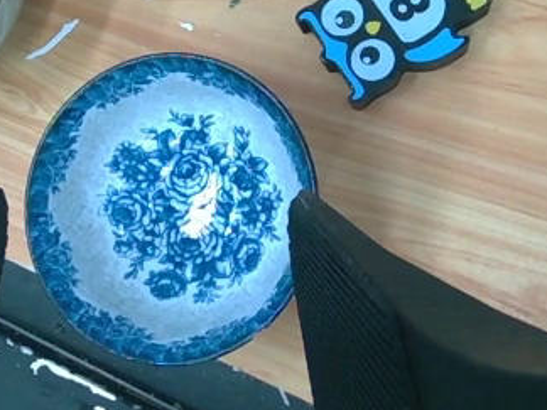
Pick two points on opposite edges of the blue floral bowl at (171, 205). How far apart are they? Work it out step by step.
Physical size ≈ 11.9 cm
Edges: (132, 360), (198, 56)
Apparent size = √((198 - 132)² + (360 - 56)²) = 311 px
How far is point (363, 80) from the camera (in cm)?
30.0
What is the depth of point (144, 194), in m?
0.328
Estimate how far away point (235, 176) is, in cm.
31.7
